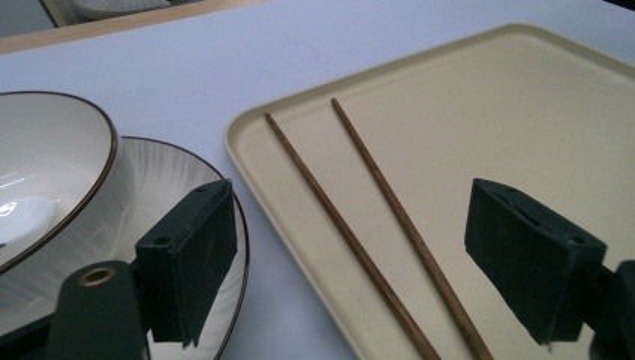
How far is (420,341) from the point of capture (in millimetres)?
154

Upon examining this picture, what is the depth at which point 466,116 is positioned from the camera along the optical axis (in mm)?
271

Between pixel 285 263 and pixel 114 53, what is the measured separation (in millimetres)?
291

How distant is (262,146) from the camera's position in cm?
23.8

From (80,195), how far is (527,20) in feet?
1.64

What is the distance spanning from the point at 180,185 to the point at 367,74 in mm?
190

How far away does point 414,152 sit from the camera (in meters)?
0.24

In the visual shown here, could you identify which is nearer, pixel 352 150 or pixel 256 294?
pixel 256 294

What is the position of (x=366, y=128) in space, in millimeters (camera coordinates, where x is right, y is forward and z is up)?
(38, 256, 41)

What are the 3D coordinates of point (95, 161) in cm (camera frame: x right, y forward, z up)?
(-11.5, 16.6, 1.0)

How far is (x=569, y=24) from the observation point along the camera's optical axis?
399 millimetres

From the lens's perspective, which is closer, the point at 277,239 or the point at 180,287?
the point at 180,287

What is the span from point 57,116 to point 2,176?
4.2 centimetres

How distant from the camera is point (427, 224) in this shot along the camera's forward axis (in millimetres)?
199

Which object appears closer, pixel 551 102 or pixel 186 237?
pixel 186 237

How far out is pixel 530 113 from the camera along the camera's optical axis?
27.6cm

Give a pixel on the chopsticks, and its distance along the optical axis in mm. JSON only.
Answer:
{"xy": [352, 240], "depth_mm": 186}

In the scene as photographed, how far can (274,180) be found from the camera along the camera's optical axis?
0.22 metres
